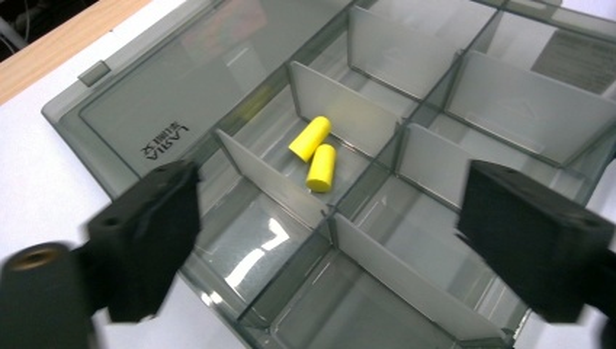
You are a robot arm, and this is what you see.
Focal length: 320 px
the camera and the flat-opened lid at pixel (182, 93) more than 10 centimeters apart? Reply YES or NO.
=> YES
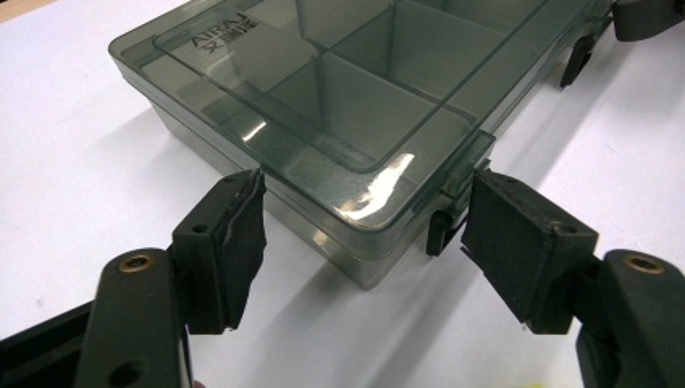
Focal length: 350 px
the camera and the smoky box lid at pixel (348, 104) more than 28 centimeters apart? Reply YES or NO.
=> NO
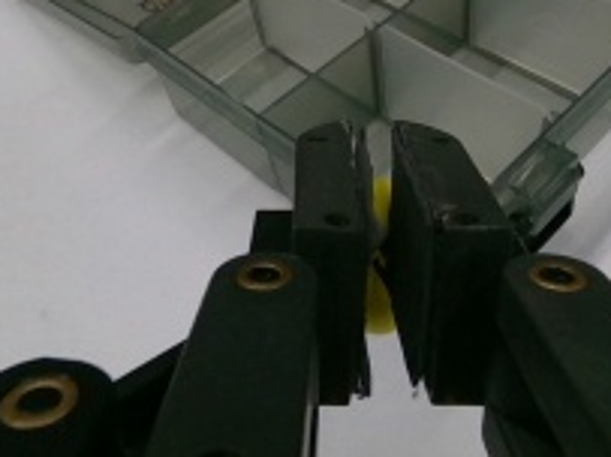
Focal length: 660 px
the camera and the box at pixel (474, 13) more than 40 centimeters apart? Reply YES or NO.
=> NO
